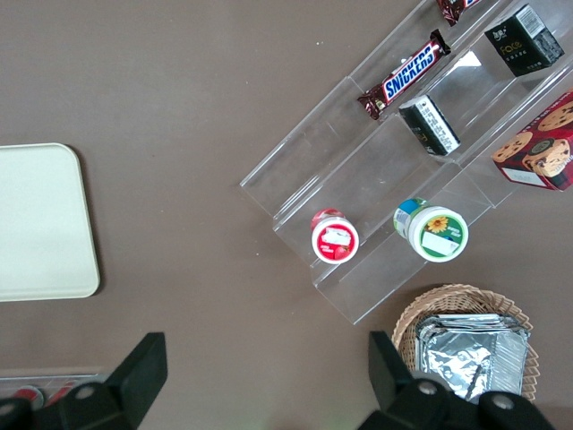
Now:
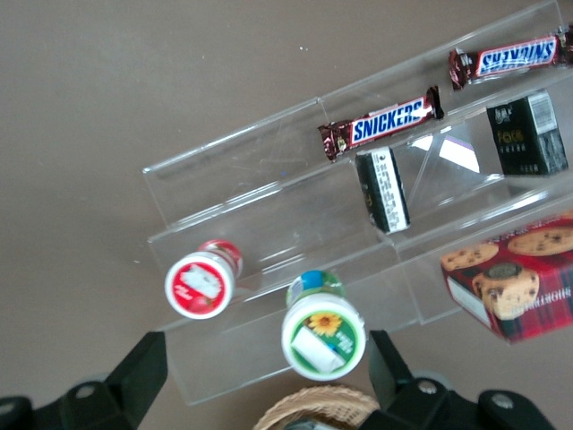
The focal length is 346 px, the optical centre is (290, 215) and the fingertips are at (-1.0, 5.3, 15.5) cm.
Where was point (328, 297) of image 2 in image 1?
[432, 208]
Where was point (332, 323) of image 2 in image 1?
[442, 222]
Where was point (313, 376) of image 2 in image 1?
[442, 260]
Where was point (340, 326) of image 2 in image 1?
[448, 222]
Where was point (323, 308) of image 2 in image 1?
[433, 215]
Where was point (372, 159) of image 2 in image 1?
[416, 107]
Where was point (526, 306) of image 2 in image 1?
[565, 162]
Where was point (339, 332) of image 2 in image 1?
[449, 226]
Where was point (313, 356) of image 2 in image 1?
[438, 247]
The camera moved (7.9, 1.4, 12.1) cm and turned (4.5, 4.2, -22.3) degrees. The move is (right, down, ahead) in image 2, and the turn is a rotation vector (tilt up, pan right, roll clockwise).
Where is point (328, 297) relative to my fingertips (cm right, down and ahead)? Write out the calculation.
Same point in image 1: (432, 208)
Lens distortion: small
Corrected for the turn = (432, 208) rotated by (-4.5, -4.2, 22.3) degrees = (392, 283)
Disparity in x = 392 − 328 = 64 px
Pixels from centre = 392 − 290 = 102 px
Depth = (focal length × move right − pixels from centre × move ahead) ÷ disparity = (346 × 7.9 − 102 × 12.1) ÷ 64 = (2733.4 − 1234.2) ÷ 64 = 1499.2 ÷ 64 = 23.4 cm
Right of the camera = (x − centre x) × depth ÷ focal length = (328 − 290) × 23.4 ÷ 346 = 2.6 cm
Down from the camera = (y − centre y) × depth ÷ focal length = (297 − 215) × 23.4 ÷ 346 = 5.5 cm
From the fingertips = (right, down, depth) − fingertips = (2.6, 5.5, 23.4) − (-1.0, 5.3, 15.5) = (3.6, 0.2, 7.9) cm
Between the fingers? no
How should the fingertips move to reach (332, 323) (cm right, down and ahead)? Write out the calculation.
Same point in image 1: (442, 222)
Lens distortion: small
Corrected for the turn = (442, 222) rotated by (-4.5, -4.2, 22.3) degrees = (396, 300)
Disparity in x = 396 − 332 = 64 px
Pixels from centre = 396 − 290 = 106 px
Depth = (focal length × move right − pixels from centre × move ahead) ÷ disparity = (346 × 7.9 − 106 × 12.1) ÷ 64 = (2733.4 − 1282.6) ÷ 64 = 1450.8 ÷ 64 = 22.7 cm
Right of the camera = (x − centre x) × depth ÷ focal length = (332 − 290) × 22.7 ÷ 346 = 2.8 cm
Down from the camera = (y − centre y) × depth ÷ focal length = (323 − 215) × 22.7 ÷ 346 = 7.1 cm
From the fingertips = (right, down, depth) − fingertips = (2.8, 7.1, 22.7) − (-1.0, 5.3, 15.5) = (3.8, 1.8, 7.2) cm
Between the fingers? no
